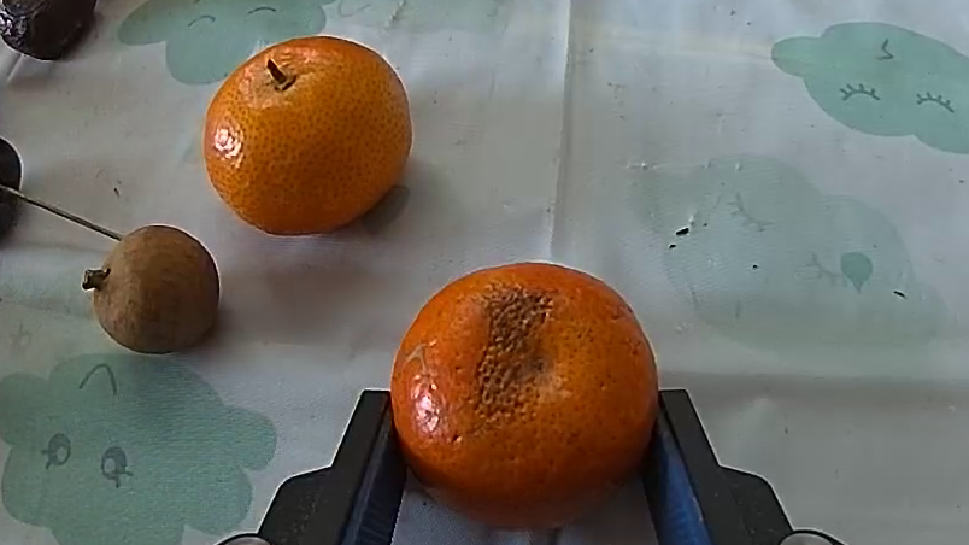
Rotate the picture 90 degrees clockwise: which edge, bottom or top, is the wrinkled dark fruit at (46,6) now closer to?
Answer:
top
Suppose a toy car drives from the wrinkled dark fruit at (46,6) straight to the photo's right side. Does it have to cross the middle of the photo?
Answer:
yes
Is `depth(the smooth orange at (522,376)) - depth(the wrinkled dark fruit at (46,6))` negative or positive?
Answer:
negative
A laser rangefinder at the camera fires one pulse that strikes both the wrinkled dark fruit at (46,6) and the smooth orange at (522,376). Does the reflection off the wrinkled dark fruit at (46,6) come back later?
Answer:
yes
